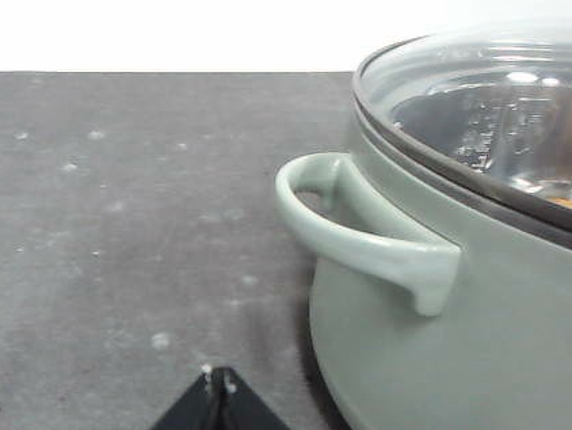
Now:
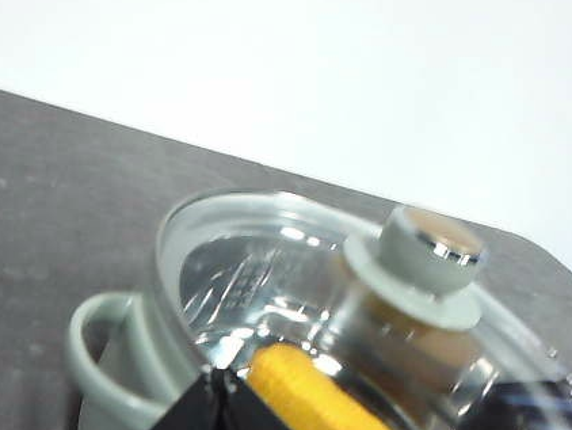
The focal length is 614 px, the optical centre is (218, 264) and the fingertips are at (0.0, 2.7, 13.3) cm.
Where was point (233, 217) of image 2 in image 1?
[442, 71]
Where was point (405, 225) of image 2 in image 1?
out of view
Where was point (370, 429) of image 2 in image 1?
out of view
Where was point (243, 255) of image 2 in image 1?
[464, 117]
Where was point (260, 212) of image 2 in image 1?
[473, 60]
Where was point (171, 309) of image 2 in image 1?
[397, 140]
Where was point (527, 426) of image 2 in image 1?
out of view
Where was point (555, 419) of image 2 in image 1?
out of view
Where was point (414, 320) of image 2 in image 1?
out of view
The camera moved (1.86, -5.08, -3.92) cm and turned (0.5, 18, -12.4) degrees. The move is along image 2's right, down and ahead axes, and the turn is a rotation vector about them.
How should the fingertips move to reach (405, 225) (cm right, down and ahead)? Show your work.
Match in image 1: out of view, so can't triangulate
Depth ≈ 27.2 cm
Right of the camera = (x - centre x) * depth / focal length = (405 - 218) * 27.2 / 614 = 8.3 cm
Down from the camera = (y - centre y) * depth / focal length = (225 - 264) * 27.2 / 614 = -1.7 cm
Offset = (right, down, depth) - fingertips = (8.3, -1.7, 27.2) - (0.0, 2.7, 13.3) = (8.3, -4.4, 13.9) cm
Between the fingers? no
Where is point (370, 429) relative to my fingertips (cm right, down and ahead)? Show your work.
Match in image 1: out of view, so can't triangulate
Depth ≈ 32.7 cm
Right of the camera = (x - centre x) * depth / focal length = (370 - 218) * 32.7 / 614 = 8.1 cm
Down from the camera = (y - centre y) * depth / focal length = (429 - 264) * 32.7 / 614 = 8.8 cm
Offset = (right, down, depth) - fingertips = (8.1, 8.8, 32.7) - (0.0, 2.7, 13.3) = (8.1, 6.1, 19.4) cm
Between the fingers? no
